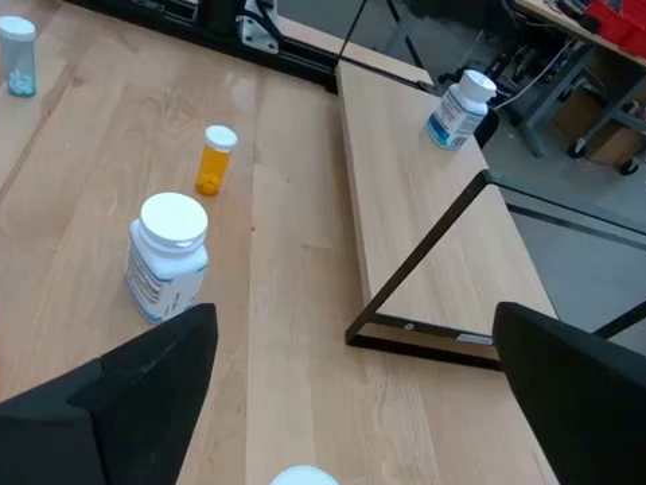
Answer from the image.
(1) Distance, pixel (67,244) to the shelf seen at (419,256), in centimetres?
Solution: Approx. 24.6 centimetres.
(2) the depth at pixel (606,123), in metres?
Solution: Approx. 3.152 metres.
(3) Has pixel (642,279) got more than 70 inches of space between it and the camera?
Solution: Yes.
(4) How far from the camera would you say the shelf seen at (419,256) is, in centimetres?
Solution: Approx. 27.5 centimetres.
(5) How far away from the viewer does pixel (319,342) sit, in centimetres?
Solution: Approx. 33.8 centimetres.
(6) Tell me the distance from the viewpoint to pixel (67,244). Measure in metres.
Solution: Approx. 0.307 metres.
